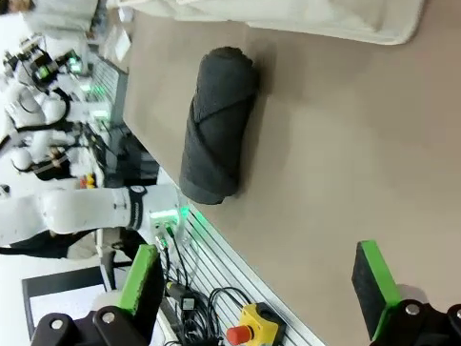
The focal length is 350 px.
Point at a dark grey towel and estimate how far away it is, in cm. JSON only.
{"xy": [228, 77], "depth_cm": 41.2}
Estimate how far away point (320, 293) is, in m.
0.361
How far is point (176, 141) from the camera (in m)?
0.659
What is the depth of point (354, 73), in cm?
33.0
